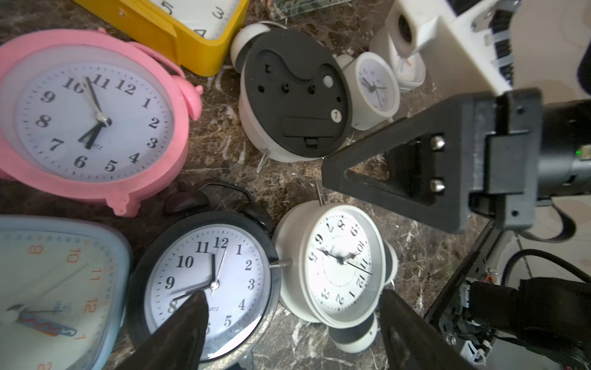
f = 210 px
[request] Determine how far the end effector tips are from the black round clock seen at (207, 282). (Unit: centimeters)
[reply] 9.3
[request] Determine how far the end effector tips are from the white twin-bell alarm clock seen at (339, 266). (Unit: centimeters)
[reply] 10.9
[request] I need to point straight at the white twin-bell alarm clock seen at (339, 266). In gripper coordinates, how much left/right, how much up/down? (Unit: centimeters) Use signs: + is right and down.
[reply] 4.3, 6.2
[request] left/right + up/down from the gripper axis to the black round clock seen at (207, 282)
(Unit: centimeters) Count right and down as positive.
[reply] -6.5, 4.6
